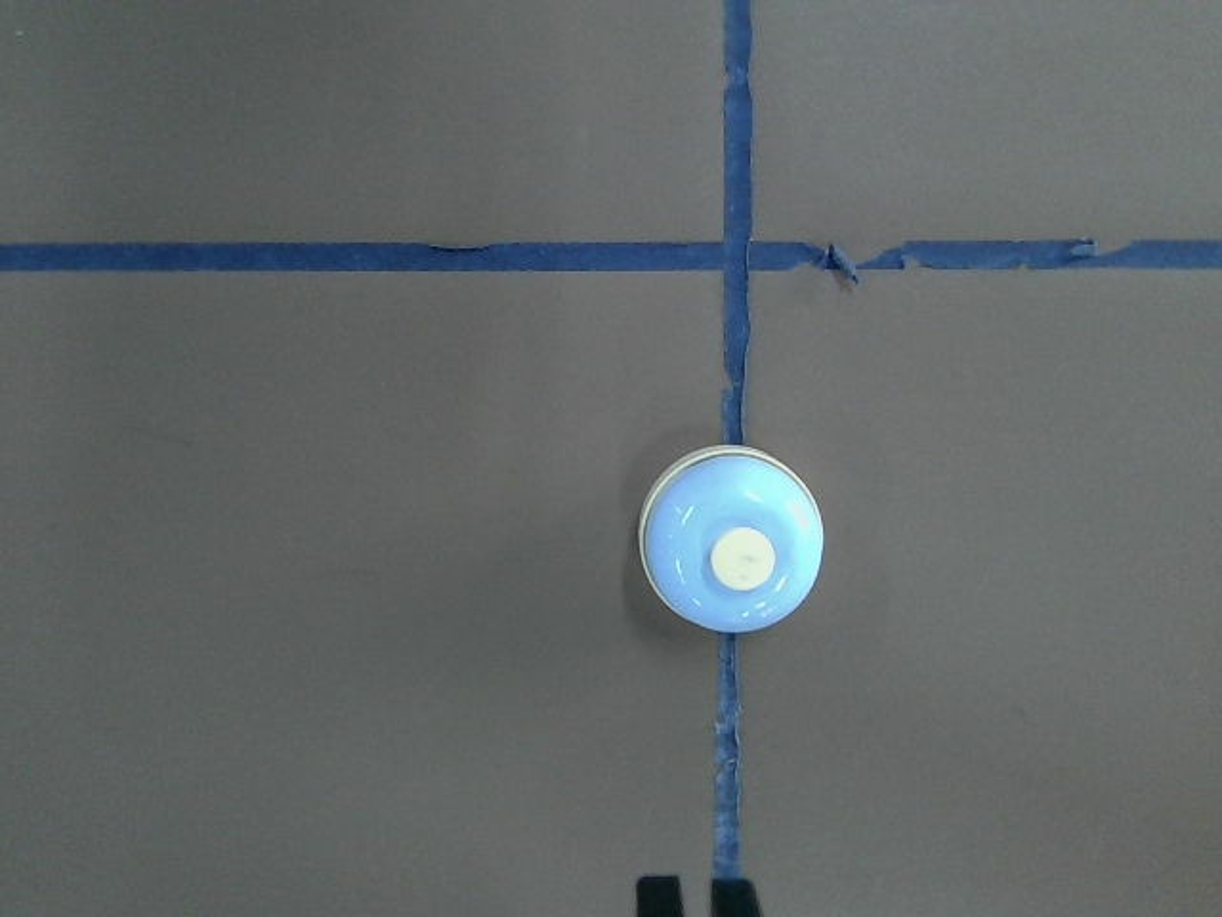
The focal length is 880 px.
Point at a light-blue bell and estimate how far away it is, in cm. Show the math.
Pixel: (732, 526)
Endpoints: (730, 446), (730, 631)
Span in the image = 631 - 446 = 185 px
Real span ≈ 6.3 cm
Distance from the camera = focal length × real span / span in the image = 880 × 6.3 / 185 = 30.0 cm
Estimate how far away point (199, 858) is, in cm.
33.8
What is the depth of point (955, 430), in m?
0.32
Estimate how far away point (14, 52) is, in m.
0.31
